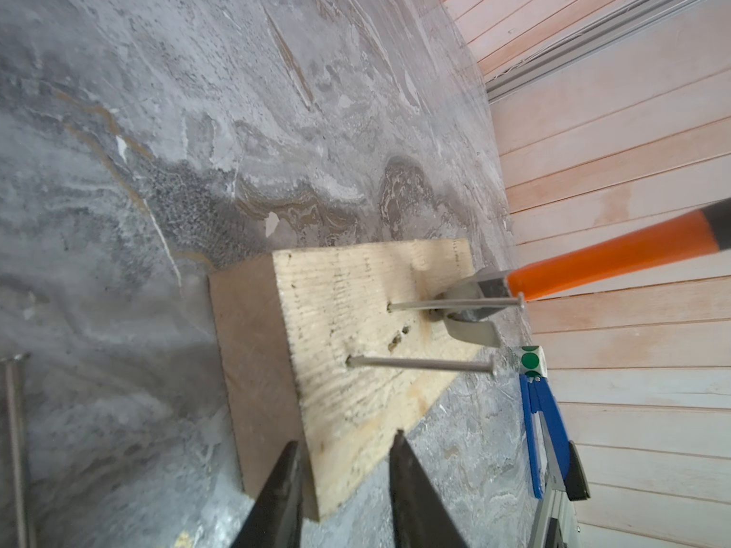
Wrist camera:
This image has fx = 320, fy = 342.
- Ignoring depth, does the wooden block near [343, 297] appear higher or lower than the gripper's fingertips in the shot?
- higher
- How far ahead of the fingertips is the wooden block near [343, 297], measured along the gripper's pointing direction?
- around 0.040 metres
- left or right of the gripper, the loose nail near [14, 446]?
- left
